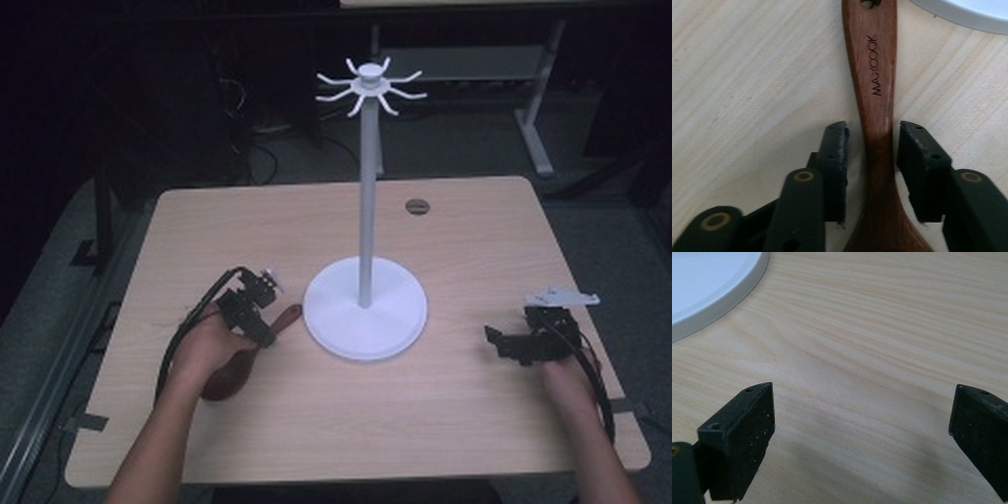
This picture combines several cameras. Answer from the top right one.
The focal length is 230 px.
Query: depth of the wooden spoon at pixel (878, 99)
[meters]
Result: 0.087 m.
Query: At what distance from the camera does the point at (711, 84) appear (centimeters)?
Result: 11.4 cm.
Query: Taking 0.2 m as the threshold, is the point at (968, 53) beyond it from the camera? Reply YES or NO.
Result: NO.
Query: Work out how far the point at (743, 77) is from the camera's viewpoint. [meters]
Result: 0.112 m.
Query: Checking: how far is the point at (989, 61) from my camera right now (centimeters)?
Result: 10.4 cm.
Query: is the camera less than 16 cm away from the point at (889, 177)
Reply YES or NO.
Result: YES.
